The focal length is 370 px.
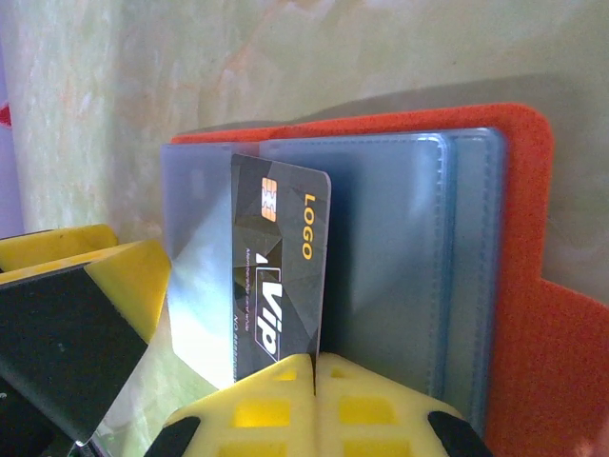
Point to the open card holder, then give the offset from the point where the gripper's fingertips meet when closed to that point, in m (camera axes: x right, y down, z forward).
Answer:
[519, 286], offset (0.039, -0.025, -0.022)

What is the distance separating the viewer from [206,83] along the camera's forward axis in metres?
0.14

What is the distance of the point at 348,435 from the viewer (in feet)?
0.19

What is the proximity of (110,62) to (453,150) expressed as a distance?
0.693 ft

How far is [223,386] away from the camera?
154 millimetres

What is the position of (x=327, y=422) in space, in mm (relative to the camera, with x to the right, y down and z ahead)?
(3, 32, 62)

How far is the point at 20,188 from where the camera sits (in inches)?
17.81

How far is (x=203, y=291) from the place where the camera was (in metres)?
0.16

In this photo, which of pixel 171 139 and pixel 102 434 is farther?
pixel 102 434

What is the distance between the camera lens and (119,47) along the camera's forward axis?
198mm

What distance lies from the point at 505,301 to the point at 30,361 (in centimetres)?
12.6

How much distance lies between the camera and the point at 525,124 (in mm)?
68

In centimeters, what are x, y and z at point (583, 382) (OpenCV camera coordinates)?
(5.0, 2.8, 6.6)

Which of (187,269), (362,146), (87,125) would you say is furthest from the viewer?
(87,125)

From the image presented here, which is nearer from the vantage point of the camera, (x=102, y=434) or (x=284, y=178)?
(x=284, y=178)

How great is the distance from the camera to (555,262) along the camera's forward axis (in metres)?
0.07

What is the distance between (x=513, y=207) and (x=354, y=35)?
0.06 metres

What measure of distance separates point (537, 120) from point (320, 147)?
0.05 m

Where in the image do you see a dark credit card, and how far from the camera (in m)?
(282, 267), 0.103 m
